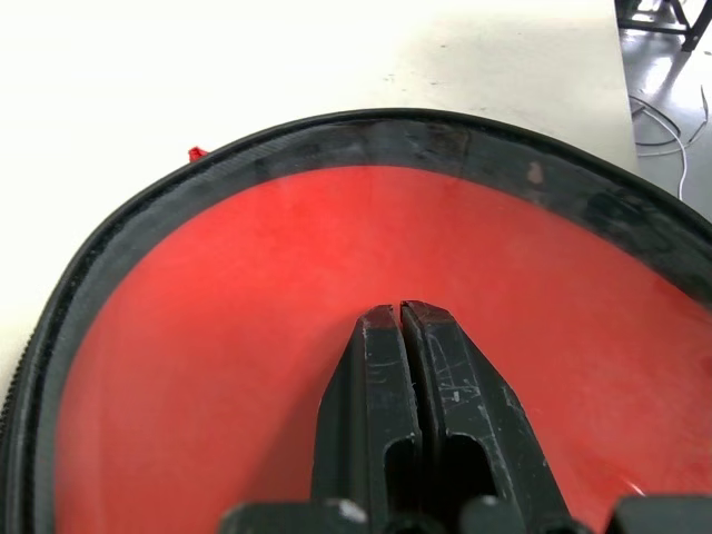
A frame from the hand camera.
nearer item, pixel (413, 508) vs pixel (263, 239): Pixel (413, 508).
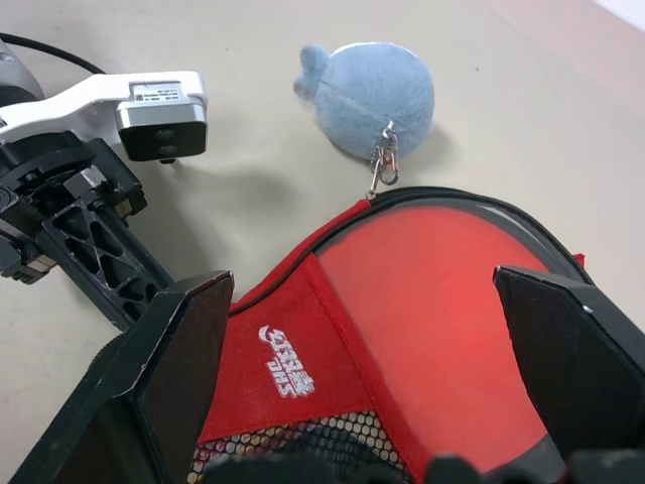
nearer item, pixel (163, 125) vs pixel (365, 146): Pixel (163, 125).
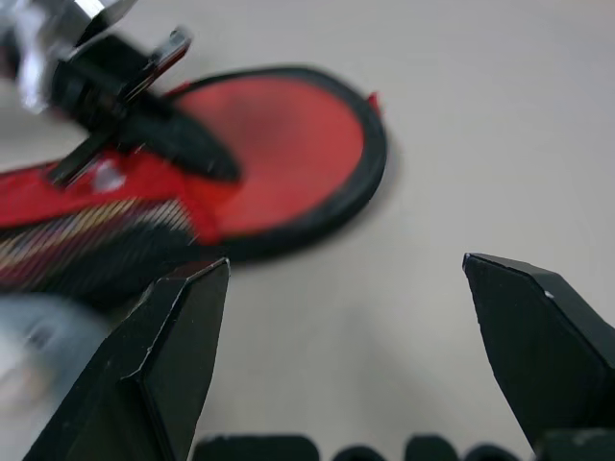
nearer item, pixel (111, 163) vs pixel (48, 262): Pixel (48, 262).
